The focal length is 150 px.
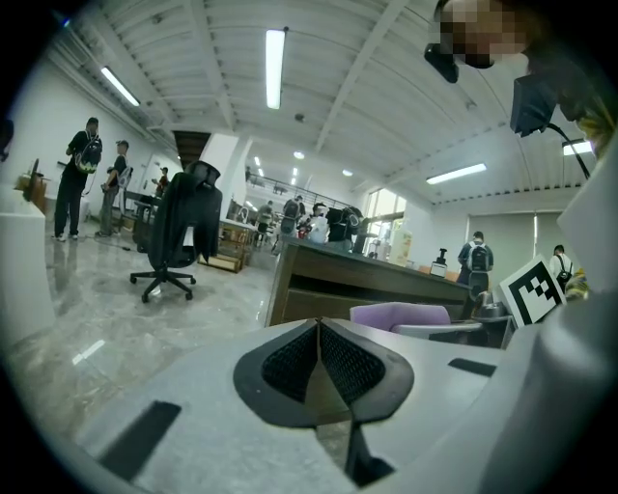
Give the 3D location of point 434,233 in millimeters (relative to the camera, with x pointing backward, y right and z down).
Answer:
(-3502, 3430, -366)

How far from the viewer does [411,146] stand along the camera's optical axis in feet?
6.530

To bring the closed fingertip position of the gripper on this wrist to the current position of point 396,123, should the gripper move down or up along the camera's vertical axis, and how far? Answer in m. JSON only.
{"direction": "up", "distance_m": 1.952}

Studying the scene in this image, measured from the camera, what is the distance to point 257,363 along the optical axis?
0.199ft

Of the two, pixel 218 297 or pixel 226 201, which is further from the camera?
pixel 226 201

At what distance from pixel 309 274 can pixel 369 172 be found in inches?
141.79

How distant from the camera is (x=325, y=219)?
2.071 feet

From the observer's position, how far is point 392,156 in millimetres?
2472

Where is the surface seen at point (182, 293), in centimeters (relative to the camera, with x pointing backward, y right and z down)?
(-103.8, -121.1, 43.3)

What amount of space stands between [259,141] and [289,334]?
3635 millimetres

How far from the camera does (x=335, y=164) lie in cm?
293.3

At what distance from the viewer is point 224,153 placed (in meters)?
2.672

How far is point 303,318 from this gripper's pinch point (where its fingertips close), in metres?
0.187

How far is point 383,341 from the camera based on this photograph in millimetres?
67

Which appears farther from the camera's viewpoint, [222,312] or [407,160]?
[407,160]

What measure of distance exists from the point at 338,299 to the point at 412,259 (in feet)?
15.836

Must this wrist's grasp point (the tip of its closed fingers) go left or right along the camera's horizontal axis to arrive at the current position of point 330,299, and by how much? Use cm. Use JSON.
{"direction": "right", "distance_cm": 2.5}

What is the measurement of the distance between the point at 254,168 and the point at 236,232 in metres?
2.386

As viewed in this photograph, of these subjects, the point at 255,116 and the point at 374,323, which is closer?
the point at 374,323

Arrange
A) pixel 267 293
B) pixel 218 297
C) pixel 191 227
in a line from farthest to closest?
pixel 267 293
pixel 218 297
pixel 191 227

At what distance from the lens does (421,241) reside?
387.0 centimetres

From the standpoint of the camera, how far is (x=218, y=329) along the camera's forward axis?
0.837m

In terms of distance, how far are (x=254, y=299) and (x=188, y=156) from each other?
13.126ft

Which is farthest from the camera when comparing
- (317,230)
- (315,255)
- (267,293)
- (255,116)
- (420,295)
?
(255,116)

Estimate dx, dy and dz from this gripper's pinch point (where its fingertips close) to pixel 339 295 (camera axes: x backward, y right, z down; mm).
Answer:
(-186, 45, 50)

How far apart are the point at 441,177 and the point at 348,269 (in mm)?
3068

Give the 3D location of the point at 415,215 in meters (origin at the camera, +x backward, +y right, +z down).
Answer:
(-4.202, 3.334, -1.025)
